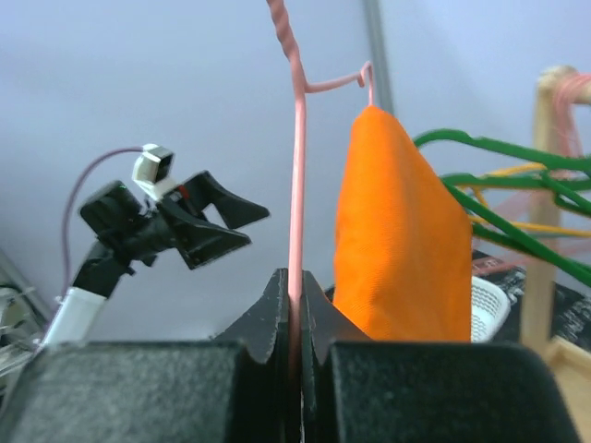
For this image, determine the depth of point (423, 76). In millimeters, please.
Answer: I'd estimate 909 mm.
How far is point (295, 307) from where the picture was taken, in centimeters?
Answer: 10.0 cm from the camera.
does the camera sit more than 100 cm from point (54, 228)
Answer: No.
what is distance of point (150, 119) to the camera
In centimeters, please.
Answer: About 78.7 cm.
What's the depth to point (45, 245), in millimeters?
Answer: Around 767 mm.
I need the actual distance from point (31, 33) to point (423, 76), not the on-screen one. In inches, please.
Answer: 33.0 in
